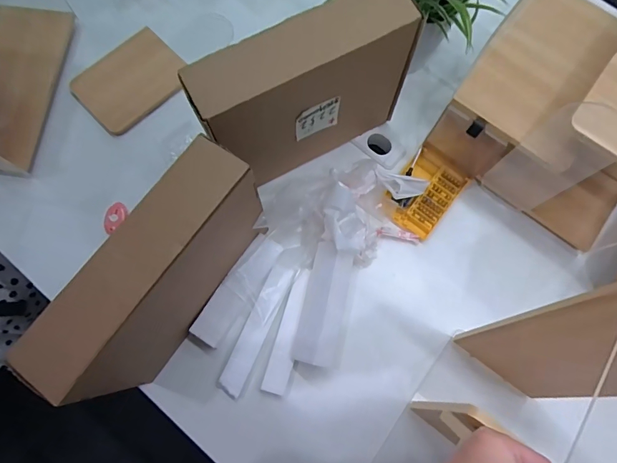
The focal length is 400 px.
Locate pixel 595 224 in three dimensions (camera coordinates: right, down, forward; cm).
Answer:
(51.7, -1.2, 71.5)

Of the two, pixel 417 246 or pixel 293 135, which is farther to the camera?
pixel 417 246

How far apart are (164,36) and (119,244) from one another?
1.771 feet

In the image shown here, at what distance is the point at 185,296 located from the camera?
1.806ft

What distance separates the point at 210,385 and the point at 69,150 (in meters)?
0.529

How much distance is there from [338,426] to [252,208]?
0.379 metres

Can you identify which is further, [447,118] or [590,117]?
[447,118]

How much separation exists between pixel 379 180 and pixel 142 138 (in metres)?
0.445

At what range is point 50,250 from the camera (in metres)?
0.812

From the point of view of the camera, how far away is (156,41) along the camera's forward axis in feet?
2.553

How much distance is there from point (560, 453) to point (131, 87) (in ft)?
3.238

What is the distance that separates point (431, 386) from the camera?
67.0cm

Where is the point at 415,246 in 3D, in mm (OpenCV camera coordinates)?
(195, 27, 725)

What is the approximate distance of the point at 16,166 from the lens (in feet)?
2.455

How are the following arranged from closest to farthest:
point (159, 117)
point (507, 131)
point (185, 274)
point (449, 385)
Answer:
1. point (185, 274)
2. point (507, 131)
3. point (449, 385)
4. point (159, 117)

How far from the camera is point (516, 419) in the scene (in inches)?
26.07

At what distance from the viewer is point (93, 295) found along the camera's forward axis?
0.429 metres

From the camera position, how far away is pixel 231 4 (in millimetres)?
849

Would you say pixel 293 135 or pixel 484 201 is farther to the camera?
pixel 484 201

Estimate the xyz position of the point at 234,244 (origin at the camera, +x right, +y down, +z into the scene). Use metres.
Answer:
(-0.116, 0.021, 0.625)

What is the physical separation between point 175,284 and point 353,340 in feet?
1.105

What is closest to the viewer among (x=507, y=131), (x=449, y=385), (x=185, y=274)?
(x=185, y=274)

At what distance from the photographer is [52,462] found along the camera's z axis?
1.278m
